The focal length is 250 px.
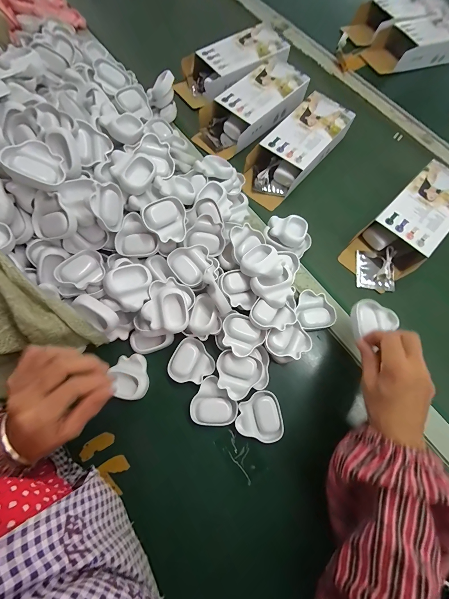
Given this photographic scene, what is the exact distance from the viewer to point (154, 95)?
0.47 metres

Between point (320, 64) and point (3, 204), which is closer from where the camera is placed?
point (3, 204)

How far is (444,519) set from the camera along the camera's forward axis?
0.798 feet

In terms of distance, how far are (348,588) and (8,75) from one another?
0.71 meters

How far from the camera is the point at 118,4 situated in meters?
0.80

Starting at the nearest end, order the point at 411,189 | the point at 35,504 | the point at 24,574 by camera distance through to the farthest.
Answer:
the point at 24,574 < the point at 35,504 < the point at 411,189

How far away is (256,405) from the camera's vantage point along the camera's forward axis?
35.2 centimetres

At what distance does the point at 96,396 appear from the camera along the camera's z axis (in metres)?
0.25

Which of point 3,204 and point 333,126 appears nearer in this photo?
point 3,204

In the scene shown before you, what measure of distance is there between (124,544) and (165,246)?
353mm

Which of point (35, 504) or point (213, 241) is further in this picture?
point (213, 241)

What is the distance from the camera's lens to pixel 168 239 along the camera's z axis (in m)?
0.36

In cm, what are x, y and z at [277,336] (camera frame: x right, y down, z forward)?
(7.5, 5.4, 36.1)

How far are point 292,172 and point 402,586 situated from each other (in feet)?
1.74

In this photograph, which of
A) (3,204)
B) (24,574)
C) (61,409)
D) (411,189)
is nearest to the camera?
(24,574)

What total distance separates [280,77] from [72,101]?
0.39m

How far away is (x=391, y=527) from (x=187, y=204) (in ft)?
1.43

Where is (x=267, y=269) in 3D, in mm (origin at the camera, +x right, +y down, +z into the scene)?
(62, -43, 363)

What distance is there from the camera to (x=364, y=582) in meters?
0.23

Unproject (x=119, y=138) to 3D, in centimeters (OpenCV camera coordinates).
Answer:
(-15.6, -23.8, 37.2)

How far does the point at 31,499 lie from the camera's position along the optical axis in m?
0.20

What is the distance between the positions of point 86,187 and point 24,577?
15.30 inches

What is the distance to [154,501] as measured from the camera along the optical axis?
1.289 feet
